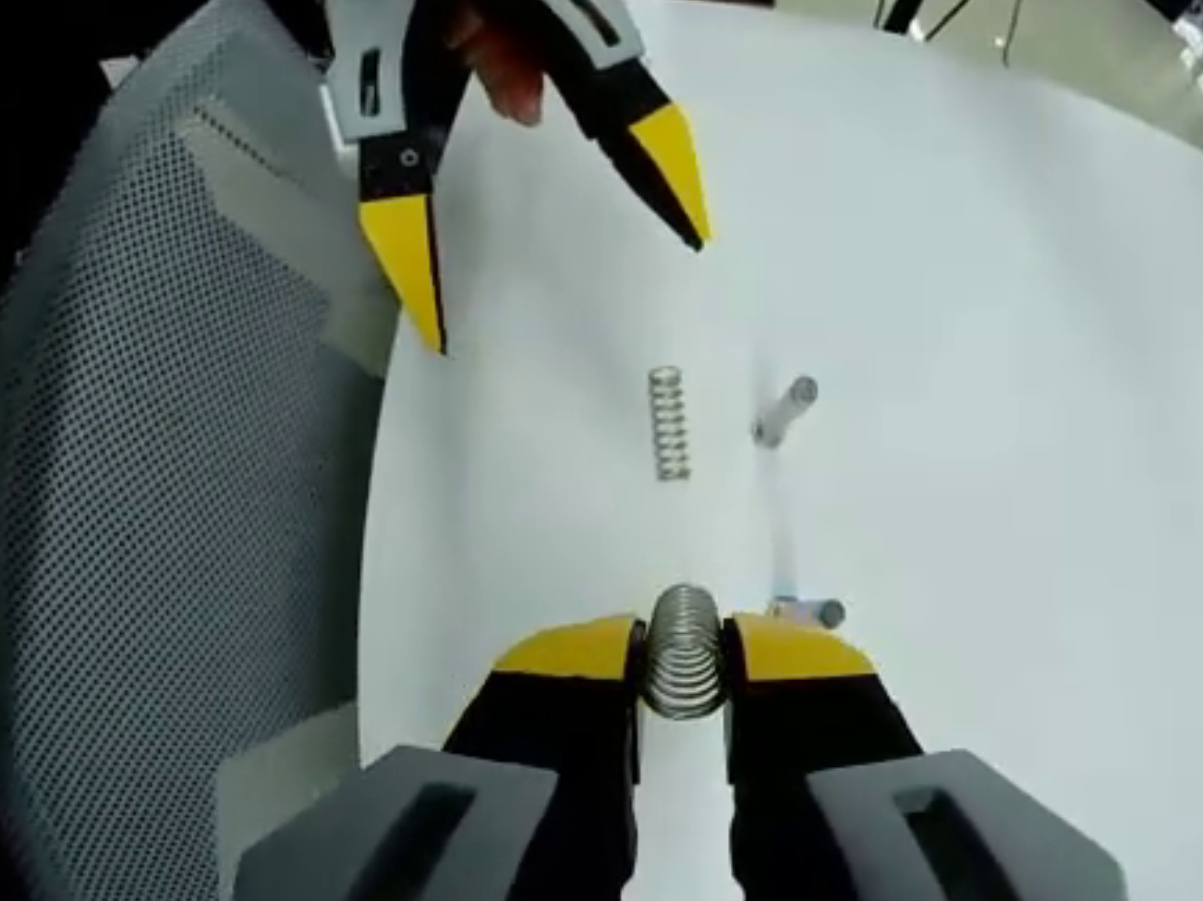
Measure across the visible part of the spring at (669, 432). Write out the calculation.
True size ≈ 5.4 cm
Opposite edges: (664, 367), (673, 480)
Size in pixels = √((673 - 664)² + (480 - 367)²) = 113 px
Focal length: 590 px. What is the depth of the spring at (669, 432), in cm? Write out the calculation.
Depth = focal length × true size / size in pixels = 590 × 5.4 / 113 = 28.2 cm
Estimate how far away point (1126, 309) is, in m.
0.343
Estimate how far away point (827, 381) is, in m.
0.292
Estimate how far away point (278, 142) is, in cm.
21.7
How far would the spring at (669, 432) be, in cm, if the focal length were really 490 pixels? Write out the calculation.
Depth = focal length × true size / size in pixels = 490 × 5.4 / 113 = 23.4 cm
